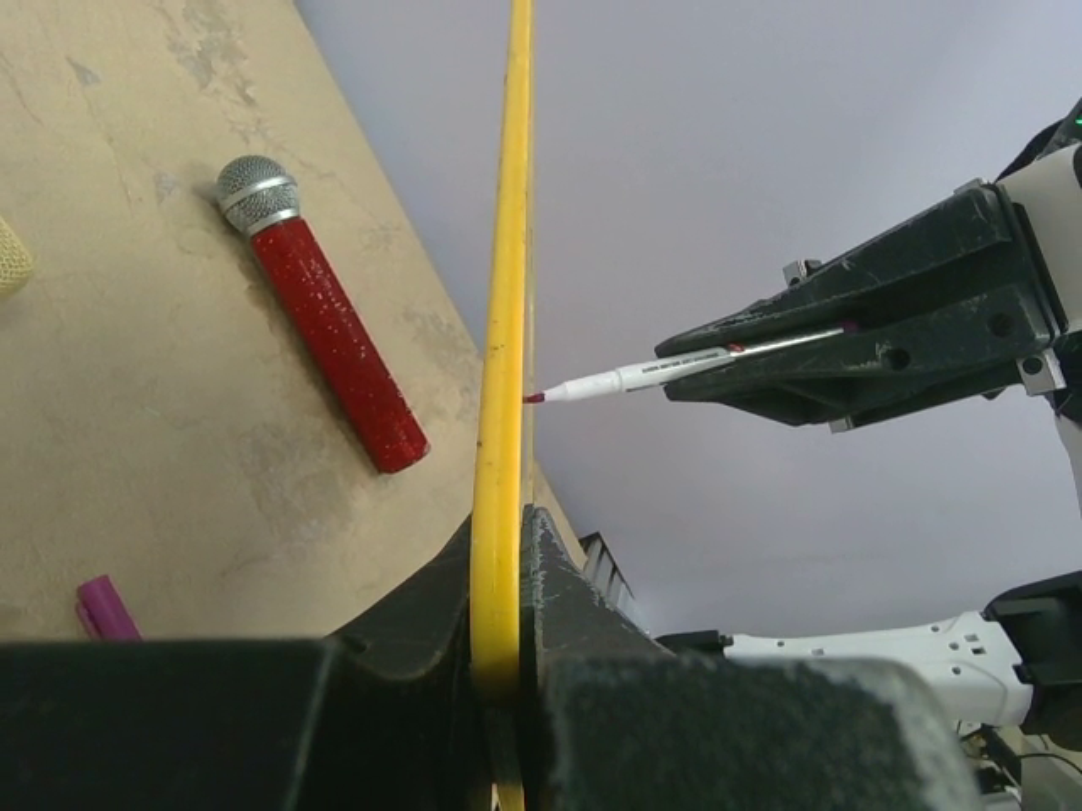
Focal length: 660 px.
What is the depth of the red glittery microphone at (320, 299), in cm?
42.7
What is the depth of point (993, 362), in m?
0.226
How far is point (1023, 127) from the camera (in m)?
0.585
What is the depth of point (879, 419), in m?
0.279
